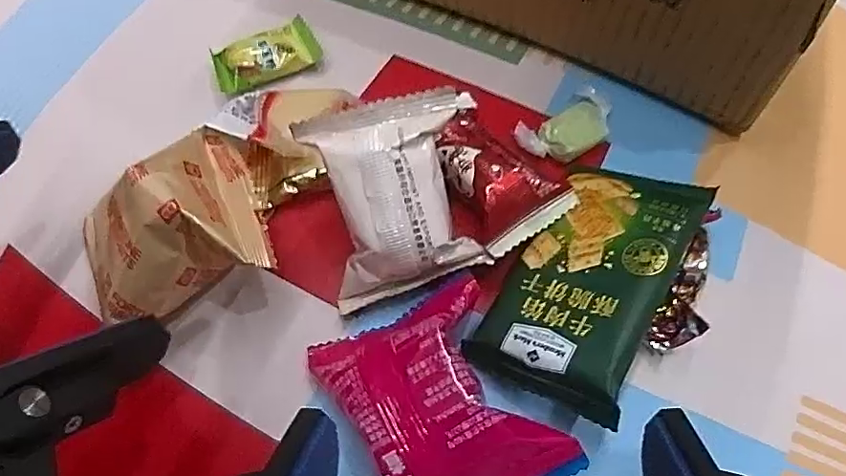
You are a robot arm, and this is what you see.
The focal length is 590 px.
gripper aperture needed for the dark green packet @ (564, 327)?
45 millimetres
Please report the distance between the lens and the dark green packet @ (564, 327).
163 millimetres
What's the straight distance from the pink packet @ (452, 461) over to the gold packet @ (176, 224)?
98 millimetres
